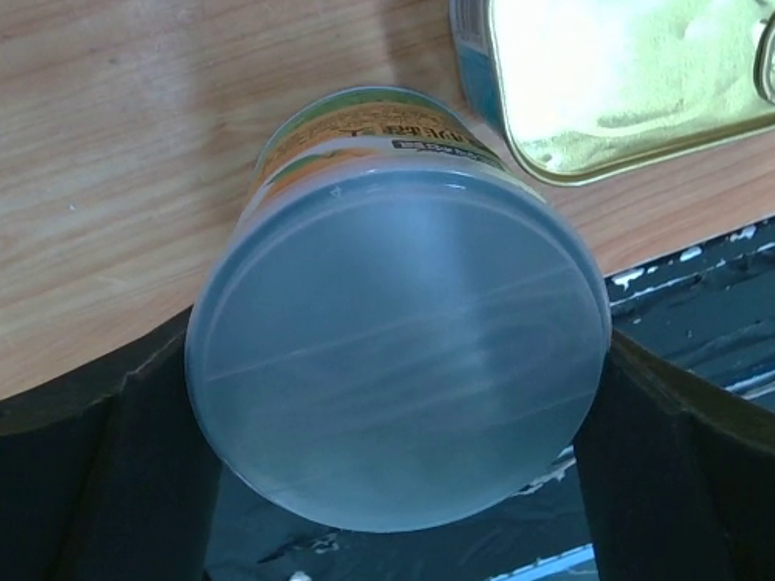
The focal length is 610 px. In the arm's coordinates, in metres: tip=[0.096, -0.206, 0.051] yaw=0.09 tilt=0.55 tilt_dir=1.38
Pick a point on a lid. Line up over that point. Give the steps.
Lid: at (397, 343)
Spot straight below the gripper: (406, 316)
Gap right in the picture ≈ -0.009 m
Gap up in the picture ≈ 0.019 m, ignoring height (the point only appears below the landing spot because of the viewpoint)
Picture right, in the arm's axes = (cos(yaw), sin(yaw)) = (cos(0.09), sin(0.09)) = (0.996, 0.090)
Picture up, in the arm's axes = (-sin(yaw), cos(yaw)) = (-0.090, 0.996)
Move = gap right · picture right + gap up · picture up = -0.009 · (0.996, 0.090) + 0.019 · (-0.090, 0.996) = (-0.011, 0.018) m
Target = tip + move = (0.096, -0.206) + (-0.011, 0.018) = (0.085, -0.188) m
Length of the move = √((-0.011)² + 0.018²) = 0.021 m
Lined up before the move (within 0.02 m)? 0.021 ≥ 0.02, so no
